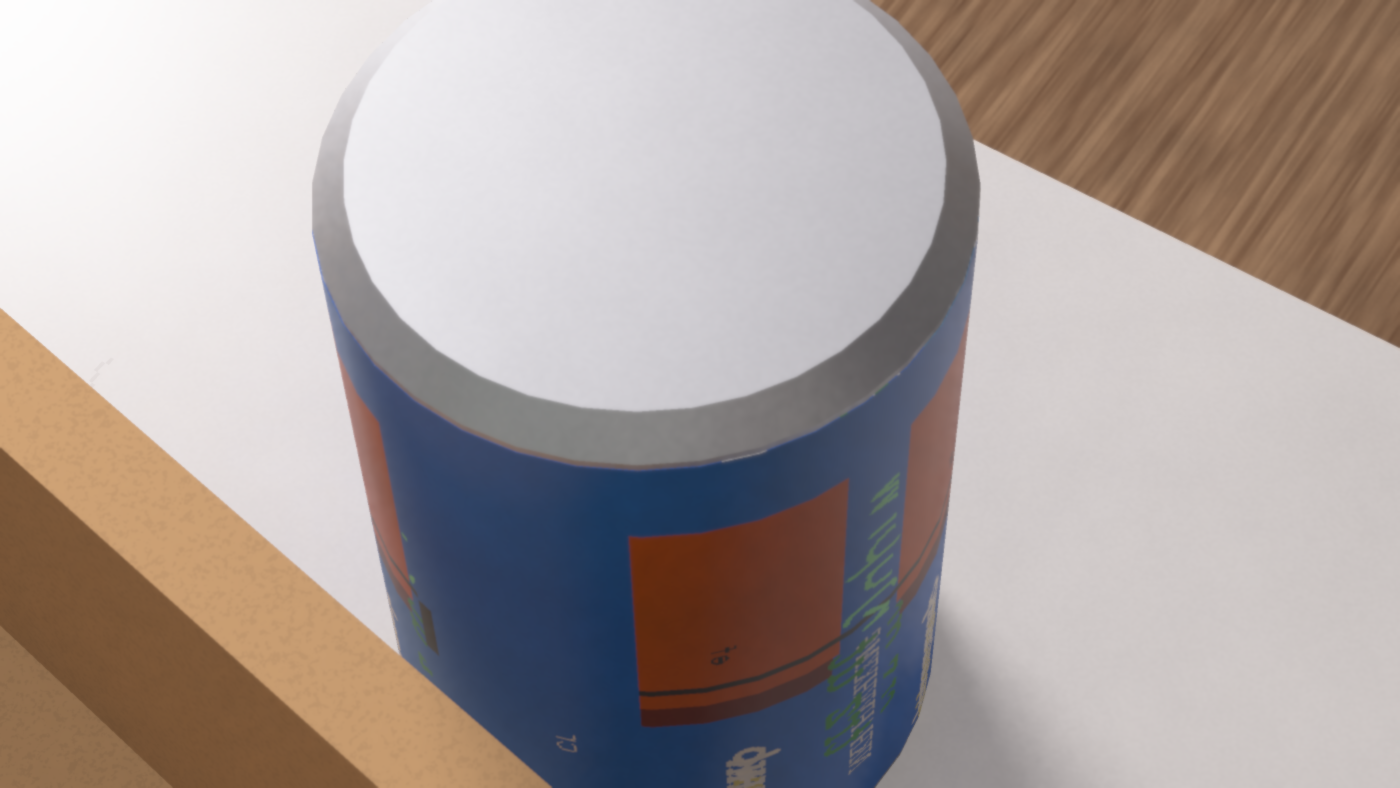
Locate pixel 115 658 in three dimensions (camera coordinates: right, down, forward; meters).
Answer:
(-0.074, 0.034, 0.368)

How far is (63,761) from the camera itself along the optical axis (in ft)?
1.300

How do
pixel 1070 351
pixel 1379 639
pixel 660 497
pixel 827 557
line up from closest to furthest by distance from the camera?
pixel 660 497 → pixel 827 557 → pixel 1379 639 → pixel 1070 351

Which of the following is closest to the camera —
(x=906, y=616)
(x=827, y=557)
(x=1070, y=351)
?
(x=827, y=557)

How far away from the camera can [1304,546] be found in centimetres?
41.6

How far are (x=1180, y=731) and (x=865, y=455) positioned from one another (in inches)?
4.19

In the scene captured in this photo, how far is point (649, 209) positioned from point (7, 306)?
164 mm

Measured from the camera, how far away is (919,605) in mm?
363

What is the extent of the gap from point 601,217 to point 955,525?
0.122m

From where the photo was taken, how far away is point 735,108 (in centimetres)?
32.1

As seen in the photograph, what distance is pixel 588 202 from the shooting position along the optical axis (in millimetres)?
314

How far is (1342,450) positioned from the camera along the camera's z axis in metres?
0.425

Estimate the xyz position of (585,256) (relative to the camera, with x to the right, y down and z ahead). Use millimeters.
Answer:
(-12, -15, 310)

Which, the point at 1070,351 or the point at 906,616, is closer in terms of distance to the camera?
the point at 906,616

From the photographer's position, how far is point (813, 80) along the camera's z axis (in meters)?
0.323

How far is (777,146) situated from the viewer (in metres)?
0.318

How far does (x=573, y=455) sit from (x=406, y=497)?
1.38 inches

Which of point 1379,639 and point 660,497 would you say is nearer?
point 660,497

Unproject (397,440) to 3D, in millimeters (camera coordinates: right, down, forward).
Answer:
(-33, 5, 318)

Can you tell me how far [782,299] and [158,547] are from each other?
8.0 cm

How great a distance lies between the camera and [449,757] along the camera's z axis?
31.6 cm

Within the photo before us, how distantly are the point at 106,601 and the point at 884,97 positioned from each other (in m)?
0.113

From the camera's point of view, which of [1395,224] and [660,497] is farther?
[1395,224]
